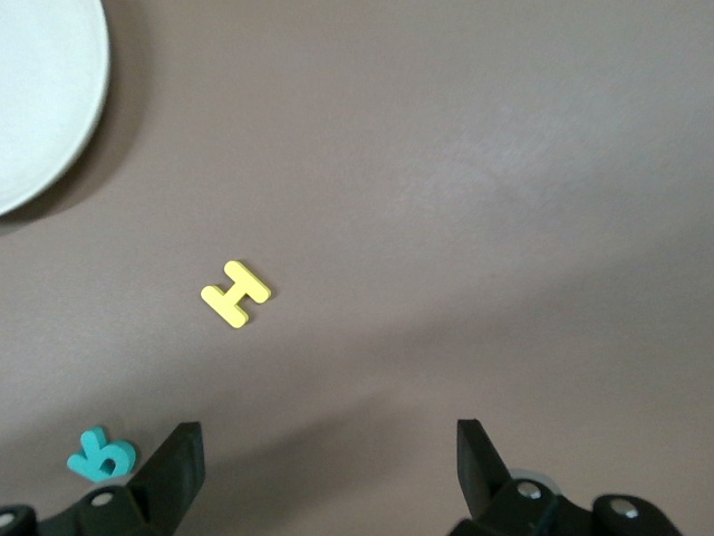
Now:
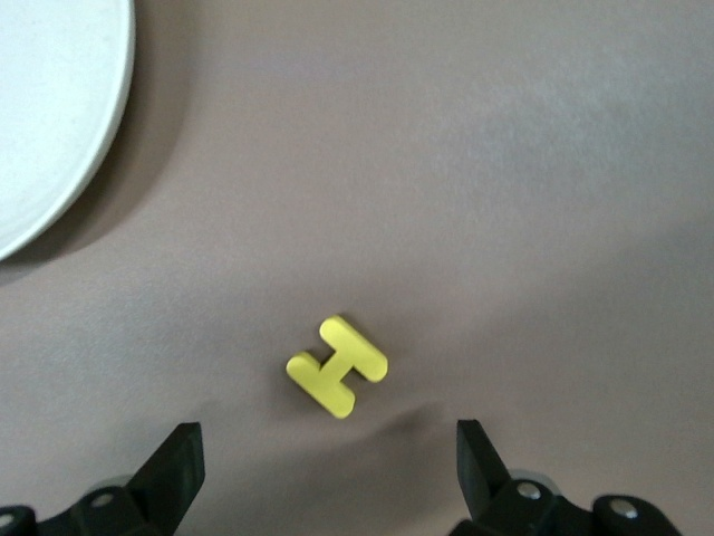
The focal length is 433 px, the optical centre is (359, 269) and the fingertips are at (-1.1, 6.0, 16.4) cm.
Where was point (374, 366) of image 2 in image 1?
[260, 294]
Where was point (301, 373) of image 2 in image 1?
[211, 298]
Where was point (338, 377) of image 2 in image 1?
[235, 301]
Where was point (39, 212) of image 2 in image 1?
[35, 183]
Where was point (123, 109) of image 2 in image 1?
[99, 117]
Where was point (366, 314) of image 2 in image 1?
[260, 261]
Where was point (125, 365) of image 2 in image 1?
[87, 294]
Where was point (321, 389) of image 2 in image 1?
[224, 308]
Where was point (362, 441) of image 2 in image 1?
[251, 346]
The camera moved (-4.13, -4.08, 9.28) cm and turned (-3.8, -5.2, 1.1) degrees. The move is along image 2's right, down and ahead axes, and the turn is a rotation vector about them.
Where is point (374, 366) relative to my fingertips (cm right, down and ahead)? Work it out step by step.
Match in image 1: (260, 294)
Lens distortion: small
Corrected for the turn = (260, 294) rotated by (3.8, 5.2, -1.1) degrees = (301, 267)
Shift in y = 267 - 366 = -99 px
Pixels from centre = 267 - 269 = -2 px
Depth = (focal length × move down - pixels from centre × move ahead) / shift = (433 × (-4.08) - (-2) × 9.28) / (-99) = (-1766.64 - (-18.56)) / (-99) = -1748.08 / (-99) = 17.7 cm
Right of the camera = (x - centre x) × depth / focal length = (374 - 359) × 17.7 / 433 = 0.6 cm
Down from the camera = (y - centre y) × depth / focal length = (366 - 269) × 17.7 / 433 = 4.0 cm
From the fingertips = (right, down, depth) - fingertips = (0.6, 4.0, 17.7) - (-1.1, 6.0, 16.4) = (1.7, -2.0, 1.3) cm
Between the fingers? no
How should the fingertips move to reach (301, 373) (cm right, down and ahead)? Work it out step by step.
Match in image 1: (211, 298)
Lens distortion: small
Corrected for the turn = (211, 298) rotated by (3.8, 5.2, -1.1) degrees = (254, 271)
Shift in y = 271 - 373 = -102 px
Pixels from centre = 271 - 269 = 2 px
Depth = (focal length × move down - pixels from centre × move ahead) / shift = (433 × (-4.08) - 2 × 9.28) / (-102) = (-1766.64 - 18.56) / (-102) = -1785.2 / (-102) = 17.5 cm
Right of the camera = (x - centre x) × depth / focal length = (301 - 359) × 17.5 / 433 = -2.3 cm
Down from the camera = (y - centre y) × depth / focal length = (373 - 269) × 17.5 / 433 = 4.2 cm
From the fingertips = (right, down, depth) - fingertips = (-2.3, 4.2, 17.5) - (-1.1, 6.0, 16.4) = (-1.2, -1.8, 1.1) cm
Between the fingers? maybe
